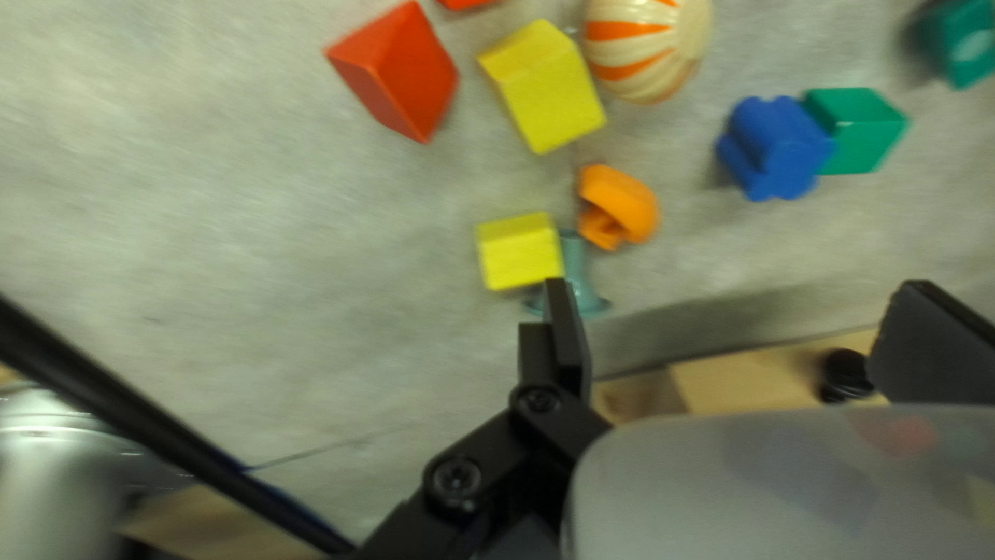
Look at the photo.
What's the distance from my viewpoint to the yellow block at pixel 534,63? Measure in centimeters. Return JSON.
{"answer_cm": 21.2}
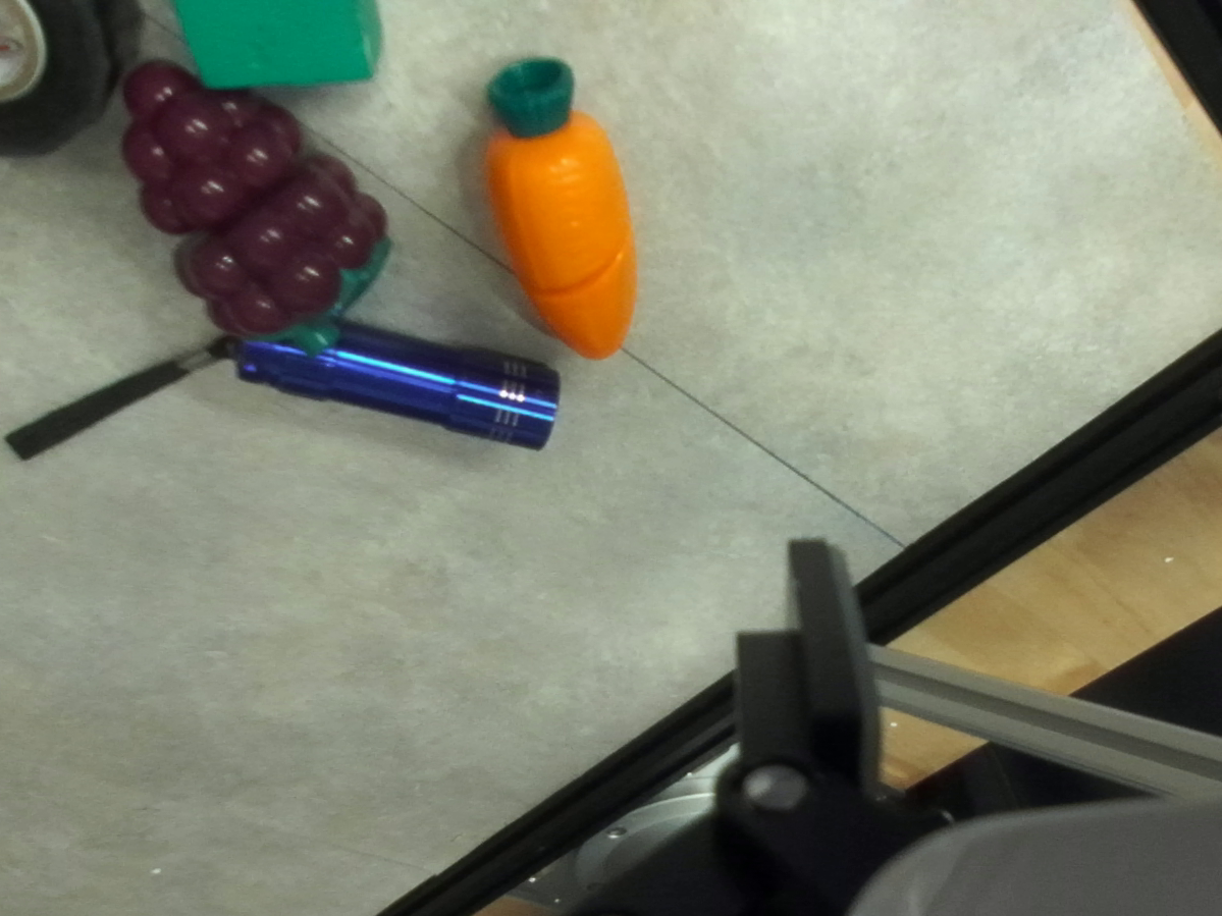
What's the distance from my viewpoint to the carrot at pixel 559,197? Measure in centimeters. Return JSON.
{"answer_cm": 26.7}
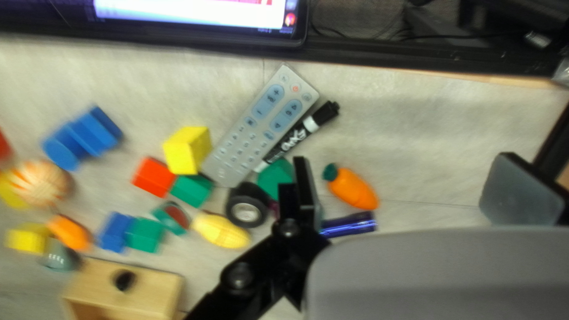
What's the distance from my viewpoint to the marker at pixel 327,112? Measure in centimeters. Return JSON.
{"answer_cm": 32.4}
